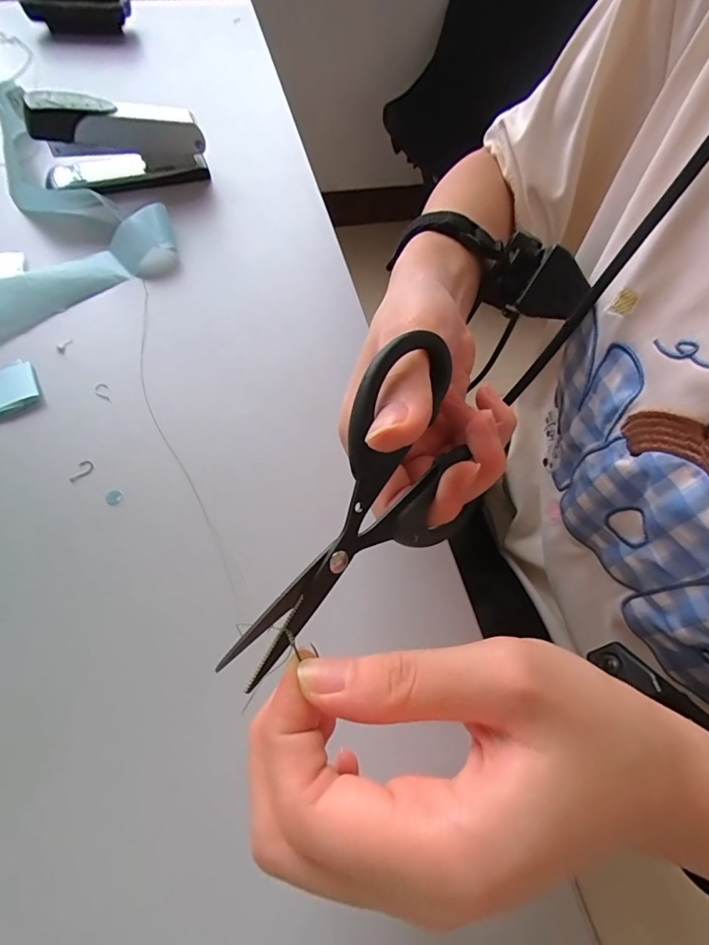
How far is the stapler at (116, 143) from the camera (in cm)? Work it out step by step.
Edges: (27, 131), (206, 149)
True size: about 13.7 cm
Size in pixels = sqrt((206 - 27)^2 + (149 - 131)^2) = 180 px
Focal length: about 440 px
Distance from the camera = focal length * true size / size in pixels = 440 * 13.7 / 180 = 33.5 cm
